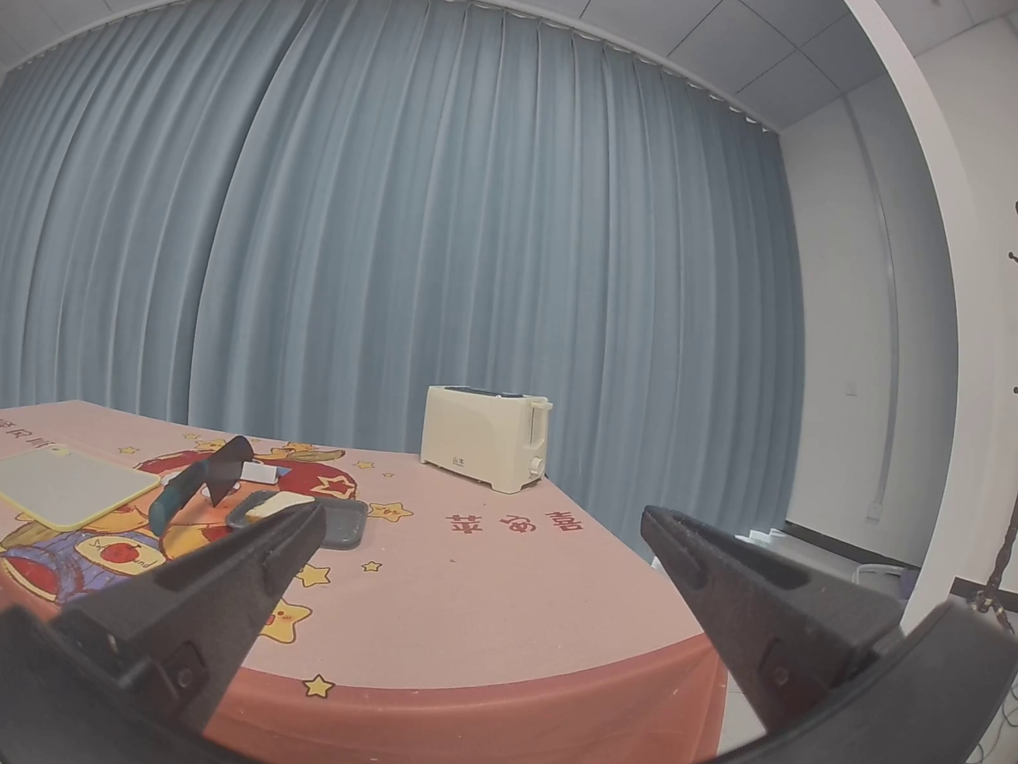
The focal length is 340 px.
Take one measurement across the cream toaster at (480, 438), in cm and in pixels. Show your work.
Physical size ~ 23.8 cm
Endpoints: (423, 431), (546, 447)
Apparent size = sqrt((546 - 423)**2 + (447 - 431)**2) = 124 px
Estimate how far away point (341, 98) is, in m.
1.179
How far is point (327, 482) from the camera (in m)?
0.486
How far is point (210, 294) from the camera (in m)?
1.024
